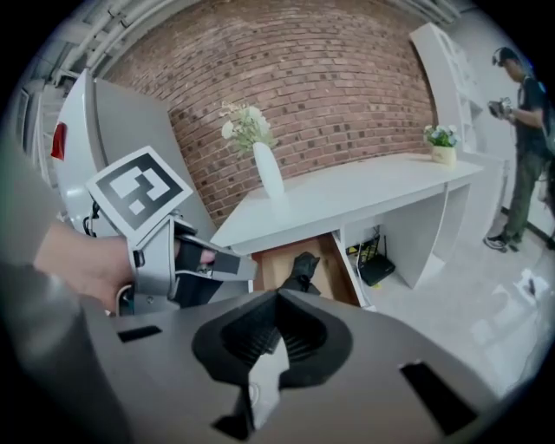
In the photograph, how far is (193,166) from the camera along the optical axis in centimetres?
73.0

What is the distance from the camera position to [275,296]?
0.096m

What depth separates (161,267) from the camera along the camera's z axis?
6.7 cm

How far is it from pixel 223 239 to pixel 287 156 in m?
0.653

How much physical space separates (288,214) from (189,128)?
0.867 m

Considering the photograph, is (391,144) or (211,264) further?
(391,144)

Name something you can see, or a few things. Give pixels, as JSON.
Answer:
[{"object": "person", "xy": [527, 146]}]

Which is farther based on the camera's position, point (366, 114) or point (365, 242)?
point (365, 242)

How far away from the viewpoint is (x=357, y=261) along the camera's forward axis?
2.800 feet

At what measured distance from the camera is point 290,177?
802mm

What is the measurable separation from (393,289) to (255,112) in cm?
117.2

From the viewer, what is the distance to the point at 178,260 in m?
0.089

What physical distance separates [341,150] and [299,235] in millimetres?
732

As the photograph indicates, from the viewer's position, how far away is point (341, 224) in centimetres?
32.6

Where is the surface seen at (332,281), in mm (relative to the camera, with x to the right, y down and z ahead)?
(179, 195, 394)

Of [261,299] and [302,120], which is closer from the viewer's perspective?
[261,299]

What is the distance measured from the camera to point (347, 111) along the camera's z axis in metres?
0.628

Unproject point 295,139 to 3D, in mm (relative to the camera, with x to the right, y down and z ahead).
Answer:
(101, -499, 704)
